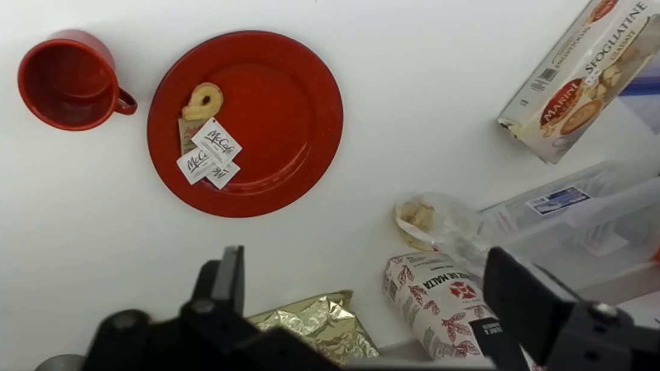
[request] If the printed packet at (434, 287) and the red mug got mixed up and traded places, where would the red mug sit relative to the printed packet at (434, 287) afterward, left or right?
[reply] Right.
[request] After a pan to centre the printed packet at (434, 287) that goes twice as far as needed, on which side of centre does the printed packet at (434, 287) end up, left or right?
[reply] Left.
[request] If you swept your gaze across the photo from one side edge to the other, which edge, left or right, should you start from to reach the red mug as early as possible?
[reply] Left.
